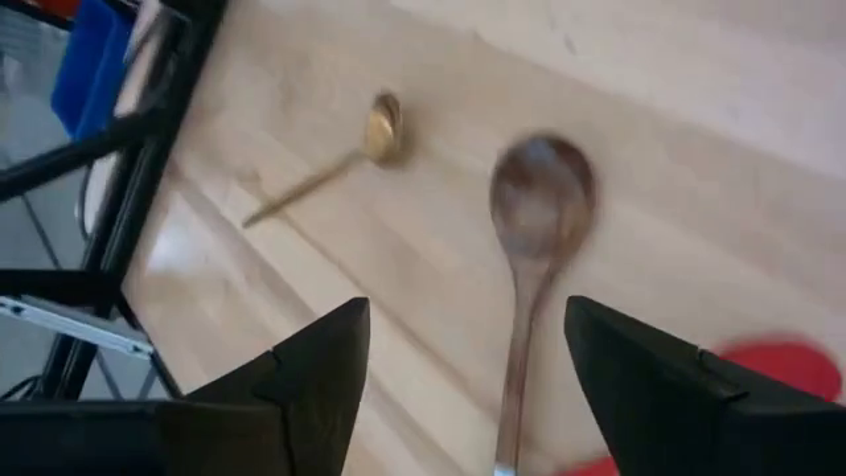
What's the sideways correction so the jaws line up with the dark wooden spoon @ <537, 210>? Round it.
Answer: right: 5 cm
Can you tell how far the dark wooden spoon @ <537, 210> is from the camera? Round it.
Answer: 23 cm
